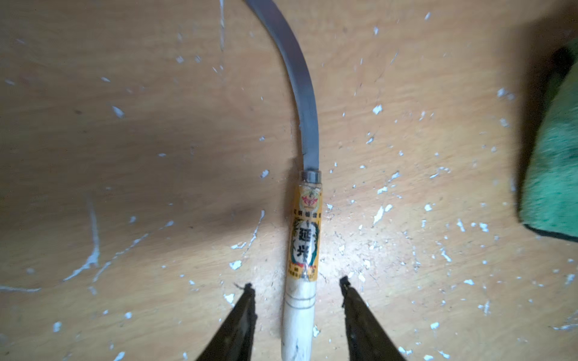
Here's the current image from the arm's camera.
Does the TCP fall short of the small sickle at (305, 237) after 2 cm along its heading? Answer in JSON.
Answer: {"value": true}
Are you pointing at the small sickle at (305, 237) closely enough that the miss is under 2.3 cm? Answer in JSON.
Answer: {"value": true}
